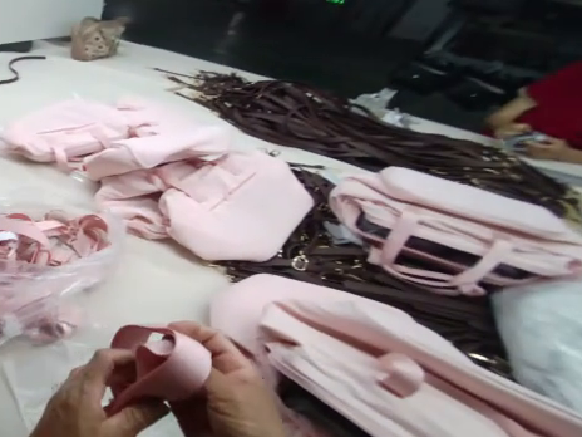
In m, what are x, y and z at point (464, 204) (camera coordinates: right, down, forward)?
(0.260, -0.038, 0.871)

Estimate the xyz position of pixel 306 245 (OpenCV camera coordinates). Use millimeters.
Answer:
(23, 68, 878)

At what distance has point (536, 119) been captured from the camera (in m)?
2.205

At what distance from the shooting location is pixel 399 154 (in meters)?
1.353

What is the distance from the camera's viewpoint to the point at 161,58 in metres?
1.739

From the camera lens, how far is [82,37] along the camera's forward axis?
4.504 ft

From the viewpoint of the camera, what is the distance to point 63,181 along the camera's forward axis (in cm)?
75.5

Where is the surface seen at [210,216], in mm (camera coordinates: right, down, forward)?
(-141, -2, 771)

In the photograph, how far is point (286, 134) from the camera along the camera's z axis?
1.315 metres

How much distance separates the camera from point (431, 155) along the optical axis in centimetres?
137.2

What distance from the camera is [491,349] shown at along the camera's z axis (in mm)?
849

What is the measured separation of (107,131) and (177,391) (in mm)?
803

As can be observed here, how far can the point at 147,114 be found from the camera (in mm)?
1065

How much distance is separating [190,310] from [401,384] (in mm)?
293
